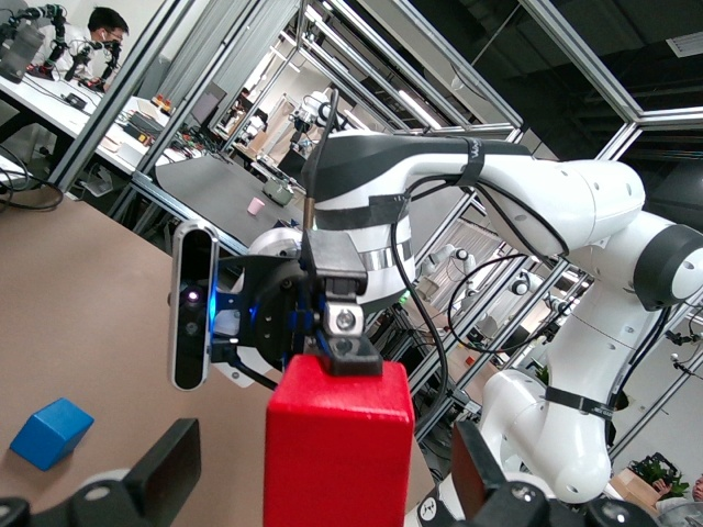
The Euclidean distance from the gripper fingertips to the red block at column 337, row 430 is 1.0 in.
